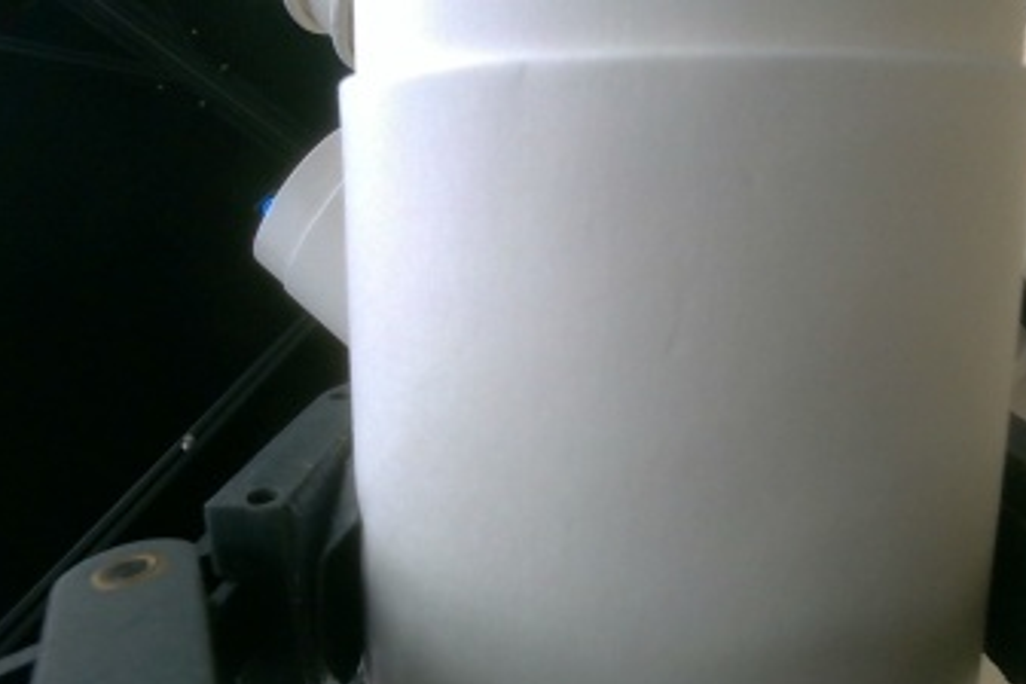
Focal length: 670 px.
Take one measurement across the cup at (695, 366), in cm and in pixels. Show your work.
Physical size ≈ 6.4 cm
Endpoints: (352, 366), (1015, 366)
Size in pixels = 1015 − 352 = 663 px
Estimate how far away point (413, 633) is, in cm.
6.5
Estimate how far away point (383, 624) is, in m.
0.069
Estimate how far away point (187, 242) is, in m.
1.410
